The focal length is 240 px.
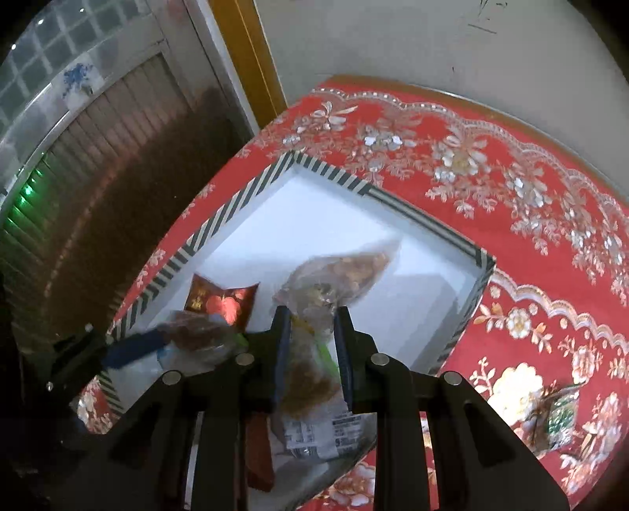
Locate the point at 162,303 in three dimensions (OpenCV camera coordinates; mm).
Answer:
(-156, 47, 213)

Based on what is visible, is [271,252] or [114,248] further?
[114,248]

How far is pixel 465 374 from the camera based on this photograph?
0.144m

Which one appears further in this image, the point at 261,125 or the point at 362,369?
the point at 261,125

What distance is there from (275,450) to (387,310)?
13.6 centimetres

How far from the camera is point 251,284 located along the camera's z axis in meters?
0.211

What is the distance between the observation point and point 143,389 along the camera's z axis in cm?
17.6

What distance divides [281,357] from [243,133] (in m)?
0.603

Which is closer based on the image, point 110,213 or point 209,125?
point 110,213

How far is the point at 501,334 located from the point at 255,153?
35.1 cm

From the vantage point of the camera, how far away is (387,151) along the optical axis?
26.3 cm

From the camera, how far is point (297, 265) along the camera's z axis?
0.211 meters

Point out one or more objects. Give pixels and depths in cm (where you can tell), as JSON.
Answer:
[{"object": "red flowered cloth", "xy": [511, 164], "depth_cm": 22.5}, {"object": "white box", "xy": [346, 231], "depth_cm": 21.8}, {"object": "small green wrapped sweet", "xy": [558, 416]}]

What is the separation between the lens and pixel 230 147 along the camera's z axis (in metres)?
0.532

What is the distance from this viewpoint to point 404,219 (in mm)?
191

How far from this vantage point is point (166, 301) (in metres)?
0.217

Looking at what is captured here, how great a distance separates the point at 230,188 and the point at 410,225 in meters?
0.213

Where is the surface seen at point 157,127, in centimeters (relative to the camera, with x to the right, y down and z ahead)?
(-30.0, -25.2, 34.8)
